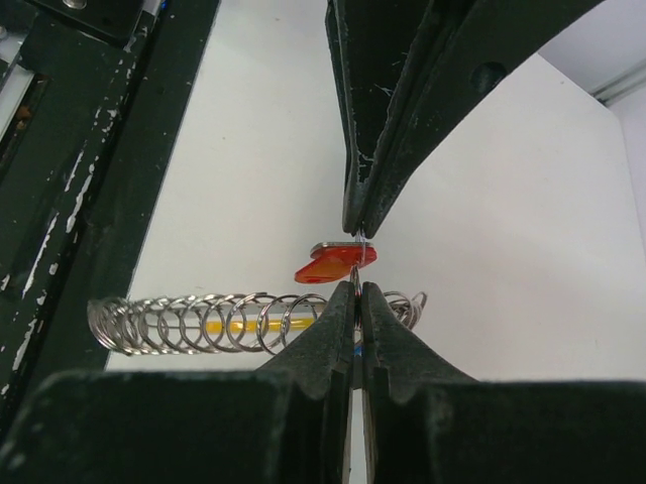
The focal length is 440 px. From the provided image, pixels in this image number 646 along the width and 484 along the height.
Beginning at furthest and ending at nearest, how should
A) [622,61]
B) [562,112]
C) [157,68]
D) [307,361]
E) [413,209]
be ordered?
[622,61] → [562,112] → [413,209] → [157,68] → [307,361]

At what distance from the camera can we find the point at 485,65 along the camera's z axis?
0.093m

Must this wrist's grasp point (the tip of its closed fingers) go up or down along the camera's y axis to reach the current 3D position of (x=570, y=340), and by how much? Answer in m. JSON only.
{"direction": "down", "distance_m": 0.099}

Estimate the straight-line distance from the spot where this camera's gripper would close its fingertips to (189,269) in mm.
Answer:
182

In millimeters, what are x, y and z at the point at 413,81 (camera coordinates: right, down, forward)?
(22, -38, 101)

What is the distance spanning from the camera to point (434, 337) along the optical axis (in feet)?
1.264

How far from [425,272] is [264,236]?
15.9cm

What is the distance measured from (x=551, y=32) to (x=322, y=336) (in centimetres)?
7.9

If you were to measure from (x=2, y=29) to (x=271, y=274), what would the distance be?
225 mm

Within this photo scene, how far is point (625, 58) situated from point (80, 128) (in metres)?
0.838

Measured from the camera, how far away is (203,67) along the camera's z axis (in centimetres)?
35.1

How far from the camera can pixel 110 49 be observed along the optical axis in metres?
0.316

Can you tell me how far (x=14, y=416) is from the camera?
24.1 centimetres

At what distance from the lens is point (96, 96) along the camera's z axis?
30.2 centimetres

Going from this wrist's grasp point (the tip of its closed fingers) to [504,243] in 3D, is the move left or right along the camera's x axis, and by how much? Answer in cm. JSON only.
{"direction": "right", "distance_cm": 19.3}

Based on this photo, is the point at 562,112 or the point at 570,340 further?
the point at 562,112

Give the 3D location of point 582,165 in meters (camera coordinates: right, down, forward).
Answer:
(0.393, -0.116, 0.621)

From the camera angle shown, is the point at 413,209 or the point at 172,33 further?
the point at 413,209

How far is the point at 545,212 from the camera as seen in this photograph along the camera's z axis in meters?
0.535

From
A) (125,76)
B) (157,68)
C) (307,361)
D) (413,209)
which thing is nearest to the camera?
(307,361)

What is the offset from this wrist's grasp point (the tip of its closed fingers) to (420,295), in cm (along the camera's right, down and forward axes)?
(7.7, 3.2, 24.0)

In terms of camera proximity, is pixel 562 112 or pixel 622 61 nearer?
pixel 562 112

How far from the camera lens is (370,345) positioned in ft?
0.311

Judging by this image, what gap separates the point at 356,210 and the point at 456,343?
0.297 meters

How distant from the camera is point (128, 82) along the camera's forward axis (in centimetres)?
31.9

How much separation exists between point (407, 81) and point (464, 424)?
88 millimetres

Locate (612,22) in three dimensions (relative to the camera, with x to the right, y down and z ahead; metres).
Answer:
(0.467, -0.356, 0.655)
